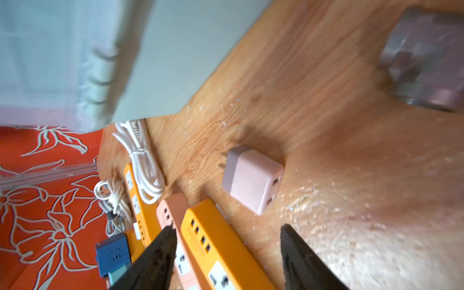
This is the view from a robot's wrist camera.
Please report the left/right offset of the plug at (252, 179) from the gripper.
Right 1.9 cm

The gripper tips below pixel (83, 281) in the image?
Nope

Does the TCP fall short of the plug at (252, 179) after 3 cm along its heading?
Yep

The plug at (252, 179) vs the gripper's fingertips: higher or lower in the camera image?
Higher

